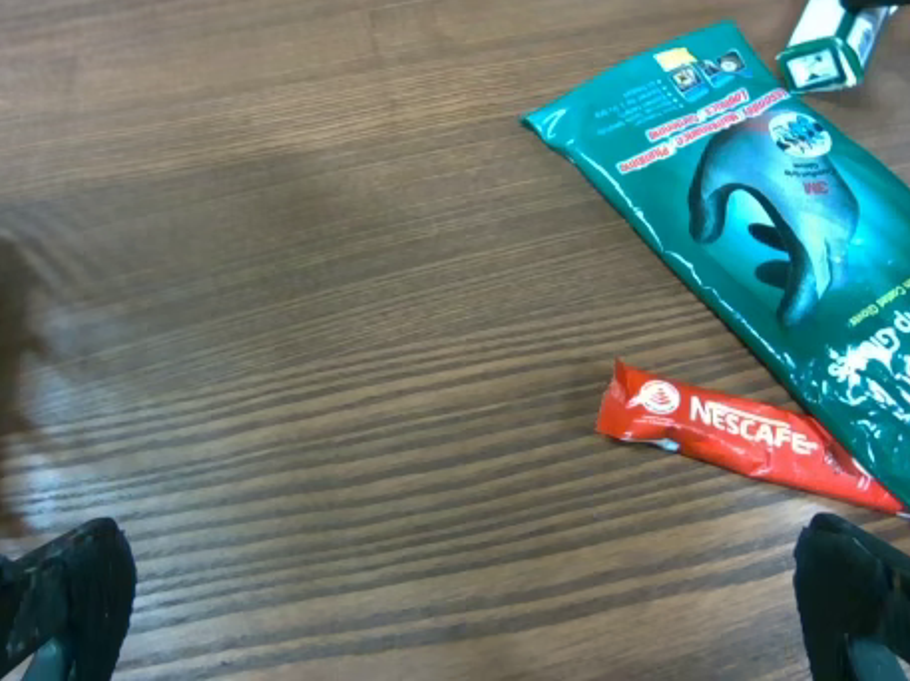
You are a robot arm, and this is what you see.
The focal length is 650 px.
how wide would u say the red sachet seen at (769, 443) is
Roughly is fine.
1 inch
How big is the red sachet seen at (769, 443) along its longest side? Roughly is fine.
4 inches
